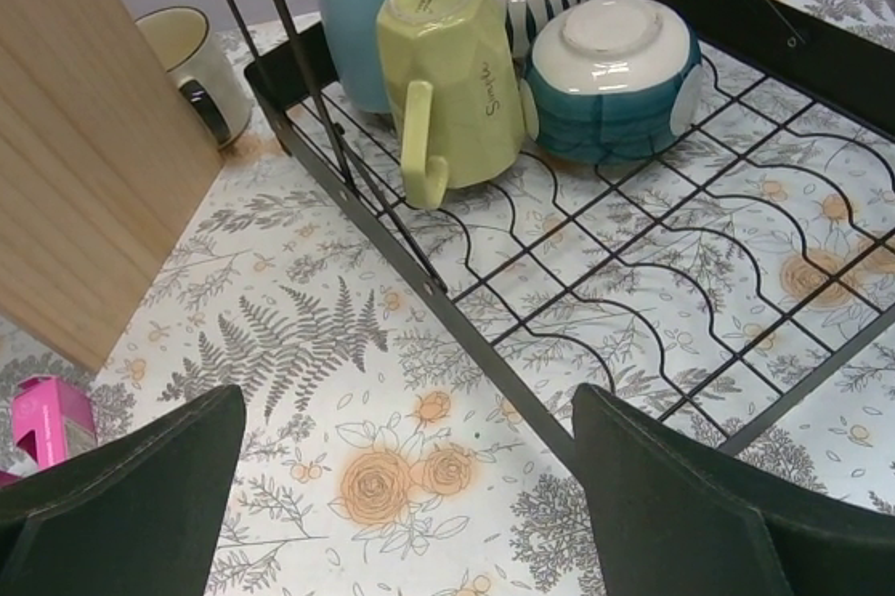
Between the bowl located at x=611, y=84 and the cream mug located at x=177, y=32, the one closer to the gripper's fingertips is the bowl.
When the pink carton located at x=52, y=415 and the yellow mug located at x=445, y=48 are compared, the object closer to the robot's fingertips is the yellow mug.
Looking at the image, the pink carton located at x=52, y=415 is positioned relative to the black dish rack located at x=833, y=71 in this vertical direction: down.
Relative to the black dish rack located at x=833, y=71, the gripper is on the left.
